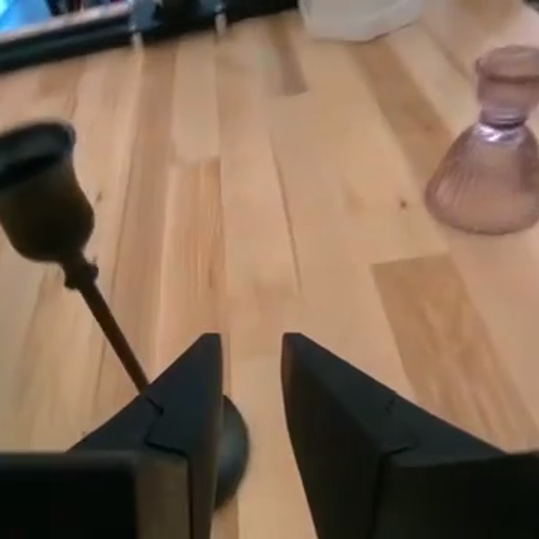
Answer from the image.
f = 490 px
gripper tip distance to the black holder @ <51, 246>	6 centimeters
